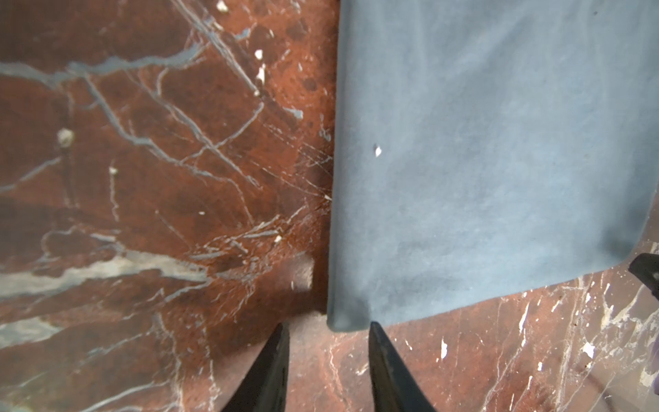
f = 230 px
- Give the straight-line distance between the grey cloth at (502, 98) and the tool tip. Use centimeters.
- 12.5 centimetres.
